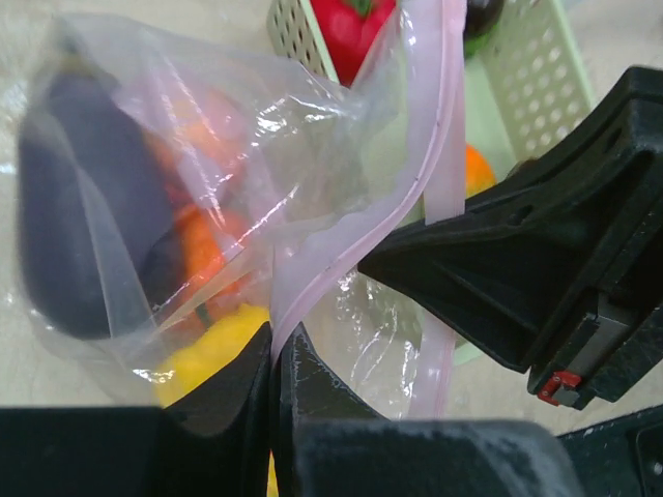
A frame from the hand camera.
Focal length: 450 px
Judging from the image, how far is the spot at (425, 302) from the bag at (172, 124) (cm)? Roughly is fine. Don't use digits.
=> Twenty centimetres
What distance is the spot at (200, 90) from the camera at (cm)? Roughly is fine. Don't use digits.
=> Twenty-nine centimetres
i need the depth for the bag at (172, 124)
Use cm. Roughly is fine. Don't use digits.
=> Twenty-eight centimetres
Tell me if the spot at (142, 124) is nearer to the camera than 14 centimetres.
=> Nope
